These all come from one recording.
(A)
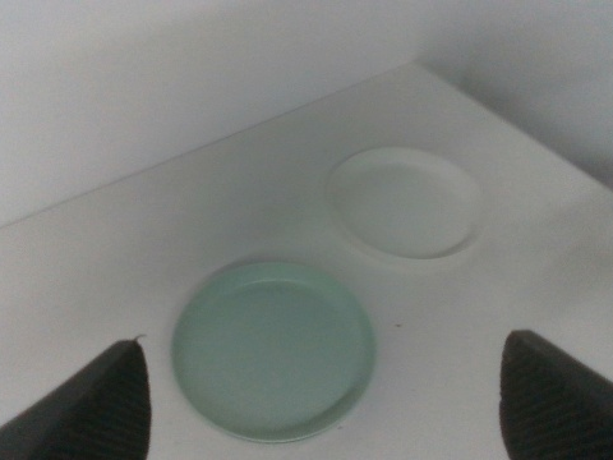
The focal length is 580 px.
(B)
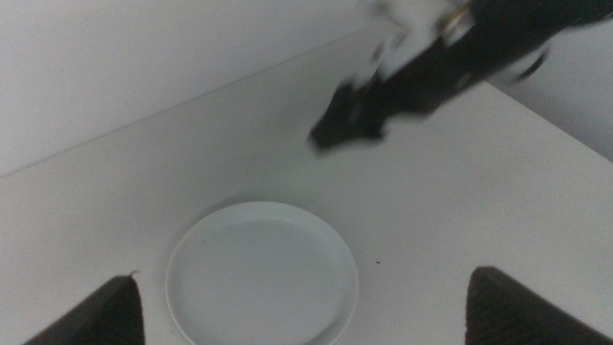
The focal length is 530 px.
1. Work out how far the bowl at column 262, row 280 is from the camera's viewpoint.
about 546mm
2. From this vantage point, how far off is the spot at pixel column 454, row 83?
about 376mm
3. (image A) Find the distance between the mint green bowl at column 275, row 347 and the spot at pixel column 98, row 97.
about 314mm
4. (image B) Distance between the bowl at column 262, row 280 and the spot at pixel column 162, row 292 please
about 101mm
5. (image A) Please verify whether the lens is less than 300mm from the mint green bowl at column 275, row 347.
no
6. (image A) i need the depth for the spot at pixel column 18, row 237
about 620mm
